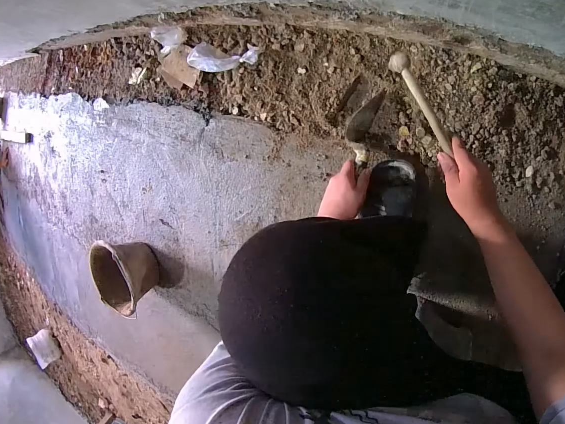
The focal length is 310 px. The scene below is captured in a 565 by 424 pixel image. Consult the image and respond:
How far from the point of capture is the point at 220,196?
32.56 inches

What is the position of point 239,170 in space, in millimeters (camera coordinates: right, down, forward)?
(-111, -105, 787)

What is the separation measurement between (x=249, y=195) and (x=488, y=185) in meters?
0.562

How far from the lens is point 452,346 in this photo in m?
0.591

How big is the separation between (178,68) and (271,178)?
0.444 meters

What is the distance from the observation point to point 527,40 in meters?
0.342

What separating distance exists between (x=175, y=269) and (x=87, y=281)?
2.083 feet

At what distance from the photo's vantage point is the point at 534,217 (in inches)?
21.08

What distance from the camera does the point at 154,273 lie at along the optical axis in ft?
3.119

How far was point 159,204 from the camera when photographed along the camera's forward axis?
0.927m

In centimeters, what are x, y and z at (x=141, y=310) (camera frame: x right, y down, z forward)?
(-56.3, 38.1, 107.5)

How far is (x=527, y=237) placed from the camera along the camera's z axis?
54.9 centimetres

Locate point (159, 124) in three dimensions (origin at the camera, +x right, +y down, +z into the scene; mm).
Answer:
(-388, -256, 875)

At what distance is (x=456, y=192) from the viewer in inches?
16.60

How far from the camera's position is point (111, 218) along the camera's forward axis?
1.047m

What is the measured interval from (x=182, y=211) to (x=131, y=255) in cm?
21.1
